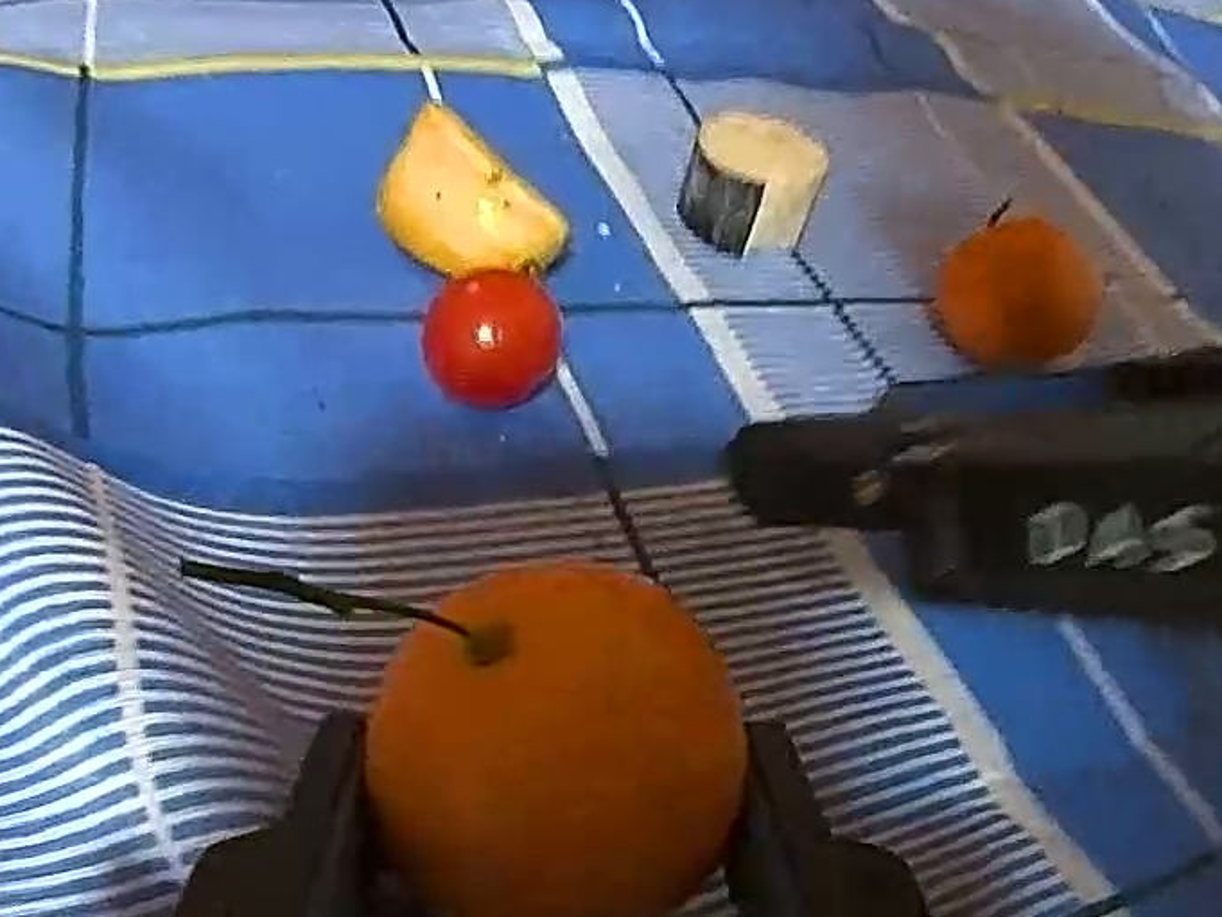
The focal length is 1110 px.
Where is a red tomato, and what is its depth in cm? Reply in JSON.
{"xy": [492, 336], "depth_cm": 19.6}
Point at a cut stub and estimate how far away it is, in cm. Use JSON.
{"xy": [750, 182], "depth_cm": 25.0}
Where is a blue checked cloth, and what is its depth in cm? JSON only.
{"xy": [196, 210], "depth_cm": 22.9}
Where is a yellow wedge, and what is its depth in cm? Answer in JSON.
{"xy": [469, 191], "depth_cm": 22.2}
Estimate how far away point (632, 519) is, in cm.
19.4
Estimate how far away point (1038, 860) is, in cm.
15.1
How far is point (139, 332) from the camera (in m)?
0.201
